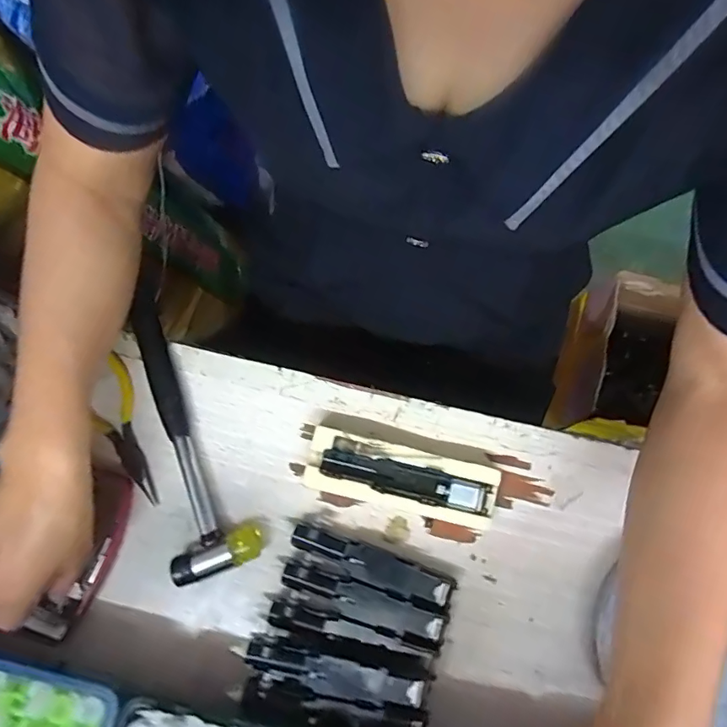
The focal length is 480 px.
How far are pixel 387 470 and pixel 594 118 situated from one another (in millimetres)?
245

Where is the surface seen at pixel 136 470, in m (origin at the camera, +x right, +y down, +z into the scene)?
(-0.175, 0.082, 0.369)

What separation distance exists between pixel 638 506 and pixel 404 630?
175mm

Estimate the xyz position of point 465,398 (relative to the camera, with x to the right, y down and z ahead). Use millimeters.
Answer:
(100, 34, 472)

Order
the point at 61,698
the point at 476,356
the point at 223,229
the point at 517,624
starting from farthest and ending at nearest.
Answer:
the point at 223,229
the point at 476,356
the point at 517,624
the point at 61,698

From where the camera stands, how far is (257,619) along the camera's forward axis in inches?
13.82

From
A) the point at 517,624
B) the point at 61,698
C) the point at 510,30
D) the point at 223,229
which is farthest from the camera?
the point at 223,229

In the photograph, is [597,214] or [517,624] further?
[517,624]

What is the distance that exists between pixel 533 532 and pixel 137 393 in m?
0.325

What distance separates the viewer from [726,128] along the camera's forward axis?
192 mm

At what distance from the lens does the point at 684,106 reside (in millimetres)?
194

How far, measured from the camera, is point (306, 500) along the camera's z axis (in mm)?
366

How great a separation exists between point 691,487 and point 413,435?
0.179 meters

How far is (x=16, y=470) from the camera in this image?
28.6cm

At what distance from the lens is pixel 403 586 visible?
334 mm

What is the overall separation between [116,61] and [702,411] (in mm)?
358

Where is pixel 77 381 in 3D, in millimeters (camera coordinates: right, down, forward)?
(-182, 12, 304)

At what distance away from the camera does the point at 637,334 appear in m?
0.883

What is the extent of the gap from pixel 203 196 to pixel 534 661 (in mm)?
866

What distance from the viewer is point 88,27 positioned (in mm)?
232

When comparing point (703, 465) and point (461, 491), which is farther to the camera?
point (461, 491)

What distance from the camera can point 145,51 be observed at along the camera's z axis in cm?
23.9

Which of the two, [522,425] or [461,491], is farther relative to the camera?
[522,425]
